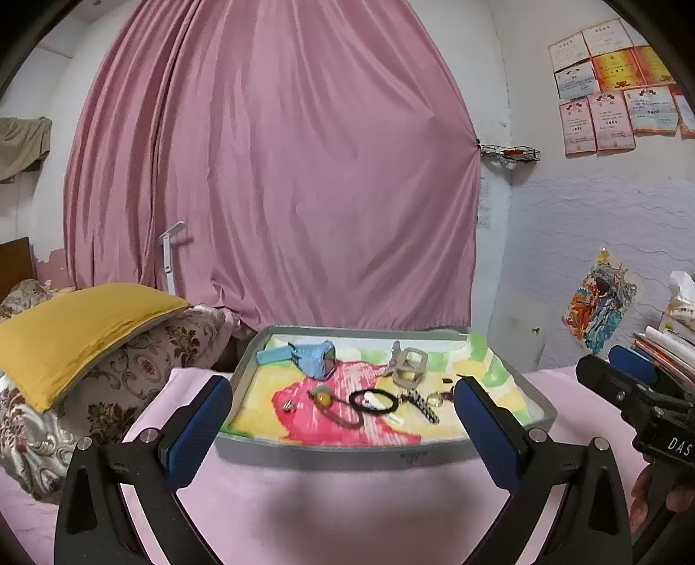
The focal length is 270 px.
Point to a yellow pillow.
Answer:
(74, 326)

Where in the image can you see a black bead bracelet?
(424, 407)

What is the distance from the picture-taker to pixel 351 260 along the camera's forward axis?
48.32 inches

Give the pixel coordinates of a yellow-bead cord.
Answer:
(324, 398)

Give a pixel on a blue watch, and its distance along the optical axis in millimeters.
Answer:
(315,359), 311 millimeters

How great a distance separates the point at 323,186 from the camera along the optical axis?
1.12 m

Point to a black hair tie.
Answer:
(374, 402)

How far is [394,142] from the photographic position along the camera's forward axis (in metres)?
1.04

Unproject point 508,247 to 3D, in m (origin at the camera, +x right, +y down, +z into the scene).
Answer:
(0.898, -0.303, 1.236)

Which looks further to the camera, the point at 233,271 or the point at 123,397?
the point at 233,271

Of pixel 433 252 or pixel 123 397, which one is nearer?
pixel 123 397

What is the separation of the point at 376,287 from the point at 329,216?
1.312 ft

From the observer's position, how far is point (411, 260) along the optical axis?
4.058 feet

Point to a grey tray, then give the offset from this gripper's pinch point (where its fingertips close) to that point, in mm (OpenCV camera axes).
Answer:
[330,452], offset (-10, 78, 49)

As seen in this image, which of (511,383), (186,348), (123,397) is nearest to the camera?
(511,383)

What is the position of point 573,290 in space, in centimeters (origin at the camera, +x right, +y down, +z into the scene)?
(93.4, -4.9, 78.8)

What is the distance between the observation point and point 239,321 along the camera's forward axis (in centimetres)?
117.5

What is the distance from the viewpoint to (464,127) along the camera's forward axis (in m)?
1.02

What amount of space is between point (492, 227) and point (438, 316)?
570 mm

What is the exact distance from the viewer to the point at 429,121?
0.99 m

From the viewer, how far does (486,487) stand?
17.3 cm

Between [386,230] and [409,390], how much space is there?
38.49 inches

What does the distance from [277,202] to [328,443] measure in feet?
3.69
